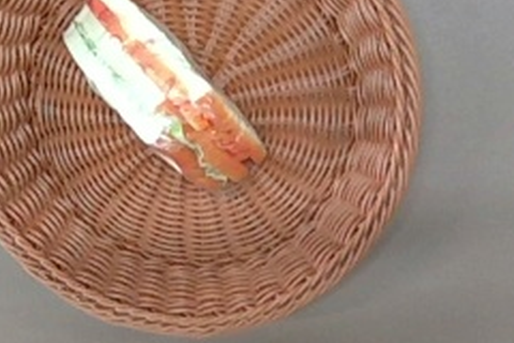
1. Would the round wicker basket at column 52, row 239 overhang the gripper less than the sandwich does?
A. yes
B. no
B
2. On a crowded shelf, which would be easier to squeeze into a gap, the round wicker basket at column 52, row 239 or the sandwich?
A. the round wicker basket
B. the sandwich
B
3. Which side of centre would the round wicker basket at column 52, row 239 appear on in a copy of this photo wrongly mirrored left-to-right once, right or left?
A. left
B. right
B
